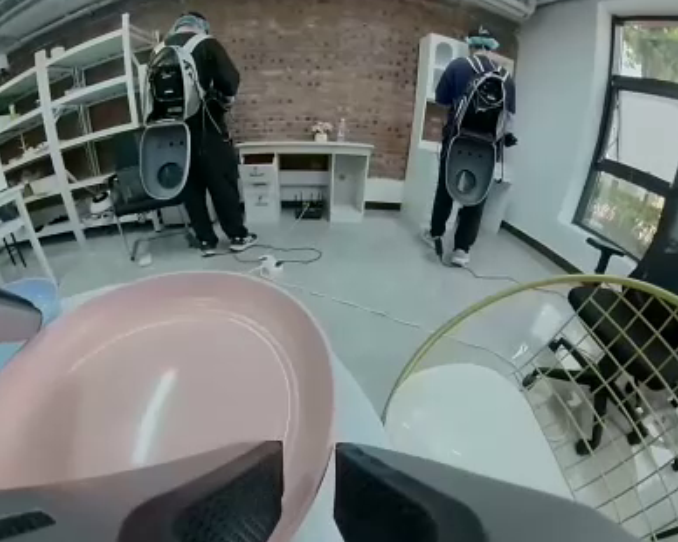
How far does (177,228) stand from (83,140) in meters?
1.234

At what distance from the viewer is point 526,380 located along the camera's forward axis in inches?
37.63

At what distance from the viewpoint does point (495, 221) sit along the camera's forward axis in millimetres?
2704

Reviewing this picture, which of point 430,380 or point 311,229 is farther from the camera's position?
point 311,229

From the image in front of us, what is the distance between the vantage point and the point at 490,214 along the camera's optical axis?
107.46 inches

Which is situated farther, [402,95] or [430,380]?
[402,95]

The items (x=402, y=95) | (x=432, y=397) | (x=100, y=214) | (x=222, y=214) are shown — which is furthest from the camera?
(x=402, y=95)

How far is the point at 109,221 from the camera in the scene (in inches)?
80.08

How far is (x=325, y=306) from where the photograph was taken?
1.356 m

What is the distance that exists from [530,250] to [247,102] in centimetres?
318.4

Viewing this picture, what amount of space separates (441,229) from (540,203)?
138.3 cm

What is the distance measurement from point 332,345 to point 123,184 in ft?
5.857

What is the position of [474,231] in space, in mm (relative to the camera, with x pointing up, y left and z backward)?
(304, -989, -1889)

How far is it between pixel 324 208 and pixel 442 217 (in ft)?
3.872

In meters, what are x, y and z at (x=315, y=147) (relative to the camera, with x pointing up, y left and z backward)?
(1.081, 0.187, -2.263)

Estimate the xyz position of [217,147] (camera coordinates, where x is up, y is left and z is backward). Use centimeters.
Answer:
(75.3, 69.4, -143.6)

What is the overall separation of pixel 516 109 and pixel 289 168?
8.543 feet

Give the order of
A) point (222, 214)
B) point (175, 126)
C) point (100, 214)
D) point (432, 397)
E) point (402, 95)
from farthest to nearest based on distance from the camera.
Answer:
point (402, 95) → point (100, 214) → point (222, 214) → point (175, 126) → point (432, 397)

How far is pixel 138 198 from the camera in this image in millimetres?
1566

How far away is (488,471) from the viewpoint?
28.8cm

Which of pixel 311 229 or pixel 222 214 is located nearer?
pixel 222 214

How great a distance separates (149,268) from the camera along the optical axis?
5.152ft

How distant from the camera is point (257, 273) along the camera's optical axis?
5.196ft
